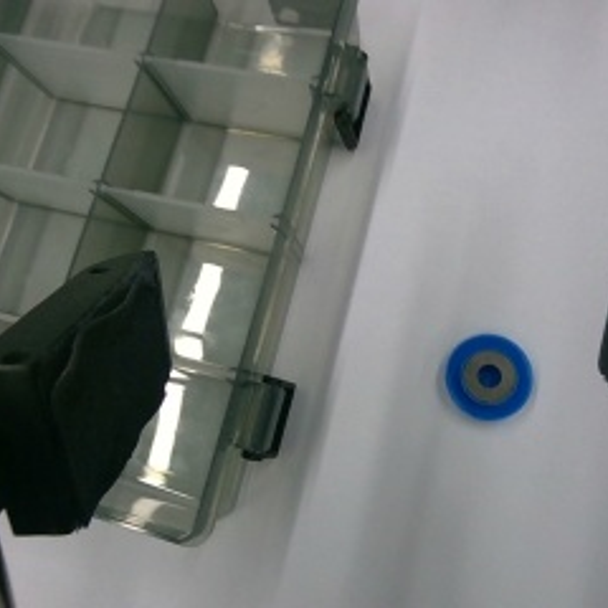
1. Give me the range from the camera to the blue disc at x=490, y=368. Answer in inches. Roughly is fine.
8 in
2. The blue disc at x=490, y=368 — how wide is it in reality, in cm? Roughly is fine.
3 cm
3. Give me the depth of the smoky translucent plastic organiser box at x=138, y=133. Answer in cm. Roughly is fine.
20 cm
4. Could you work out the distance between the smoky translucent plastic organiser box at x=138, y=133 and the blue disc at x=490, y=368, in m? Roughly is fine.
0.15 m
